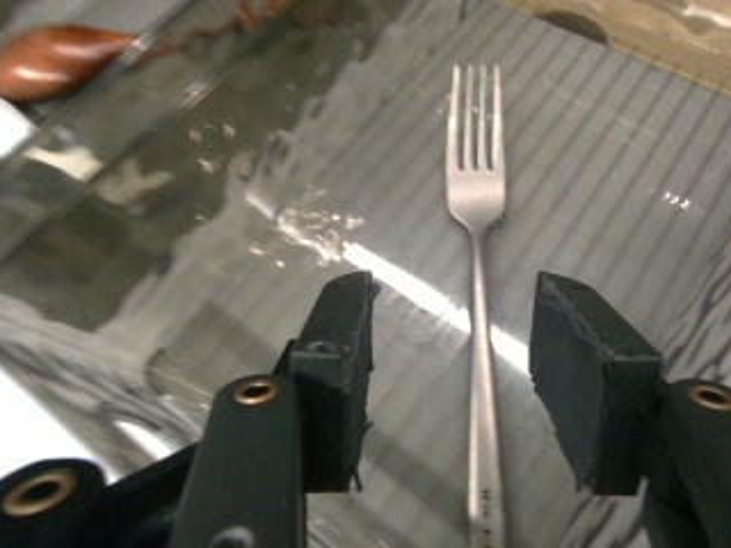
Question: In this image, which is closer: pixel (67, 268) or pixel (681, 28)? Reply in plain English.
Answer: Pixel (67, 268) and pixel (681, 28) differ in depth, and the closer of them is pixel (67, 268).

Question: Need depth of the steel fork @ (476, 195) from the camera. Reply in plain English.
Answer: The estimated depth of the steel fork @ (476, 195) from the camera is 19.7 centimetres.

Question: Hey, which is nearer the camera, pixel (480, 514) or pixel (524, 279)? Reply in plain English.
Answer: Between pixel (480, 514) and pixel (524, 279), the lens is nearest to pixel (480, 514).

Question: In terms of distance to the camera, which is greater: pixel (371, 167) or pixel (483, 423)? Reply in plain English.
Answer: Checking pixel (371, 167) against pixel (483, 423), the farther from the camera turns out to be pixel (371, 167).

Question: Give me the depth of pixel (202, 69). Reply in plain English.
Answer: Pixel (202, 69) appears at a camera distance of 17.0 centimetres.

